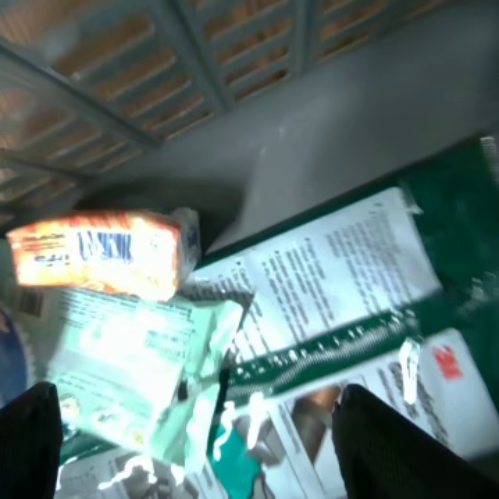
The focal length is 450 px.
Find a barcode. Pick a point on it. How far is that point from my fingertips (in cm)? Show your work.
Where the fingertips would meet: pixel (189, 408), depth: about 9.5 cm
Barcode: pixel (104, 246), depth: about 18.2 cm
Forward = object depth - fingertip depth = 18.2 - 9.5 = 8.7 cm
Right of the fingertips: about -3.5 cm
Down from the fingertips: about -3.5 cm
Total distance = sqrt(forward^2 + right^2 + down^2) = sqrt(8.7^2 + (-3.5)^2 + (-3.5)^2) = 10.0 cm
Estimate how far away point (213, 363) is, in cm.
21.3
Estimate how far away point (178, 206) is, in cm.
22.4
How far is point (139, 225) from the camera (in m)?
0.178
